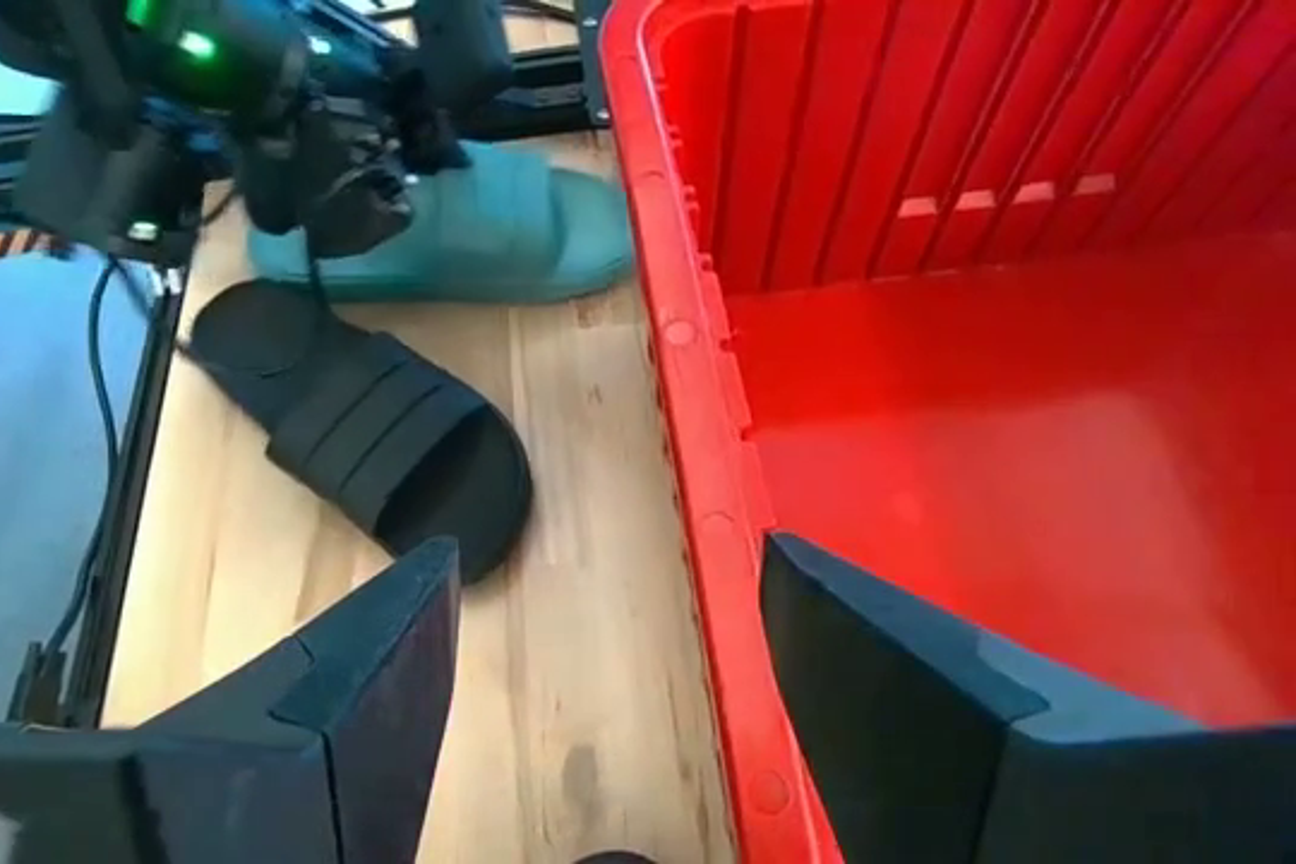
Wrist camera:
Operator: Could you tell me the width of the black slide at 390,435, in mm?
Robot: 95 mm
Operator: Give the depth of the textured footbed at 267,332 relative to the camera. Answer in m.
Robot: 0.466 m
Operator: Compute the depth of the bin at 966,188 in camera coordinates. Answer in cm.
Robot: 41.2 cm
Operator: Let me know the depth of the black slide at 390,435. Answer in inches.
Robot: 16.0 in
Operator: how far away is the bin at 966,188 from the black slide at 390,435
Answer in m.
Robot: 0.330 m
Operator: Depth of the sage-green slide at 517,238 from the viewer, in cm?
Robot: 45.5 cm
